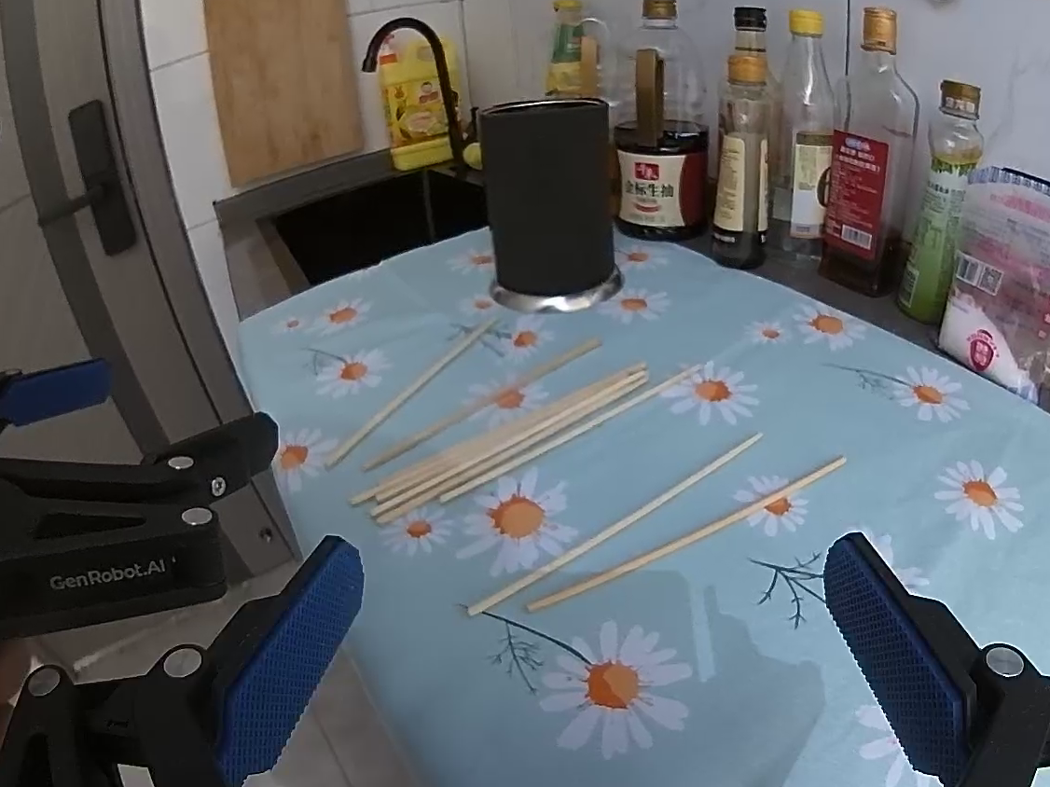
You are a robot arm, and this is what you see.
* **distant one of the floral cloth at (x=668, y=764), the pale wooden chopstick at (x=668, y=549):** the pale wooden chopstick
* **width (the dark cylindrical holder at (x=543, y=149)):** 9.7 cm
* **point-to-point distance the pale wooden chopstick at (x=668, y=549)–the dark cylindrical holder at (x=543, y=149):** 29.8 cm
